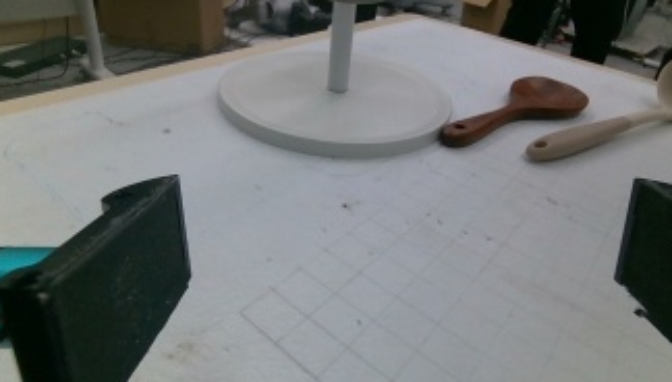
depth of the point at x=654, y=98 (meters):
0.506
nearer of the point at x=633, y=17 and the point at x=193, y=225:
point at x=193, y=225
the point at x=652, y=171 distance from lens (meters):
0.354
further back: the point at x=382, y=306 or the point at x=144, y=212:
point at x=382, y=306
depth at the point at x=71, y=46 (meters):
2.057
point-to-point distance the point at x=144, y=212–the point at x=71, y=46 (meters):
2.395
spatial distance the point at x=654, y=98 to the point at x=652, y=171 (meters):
0.212
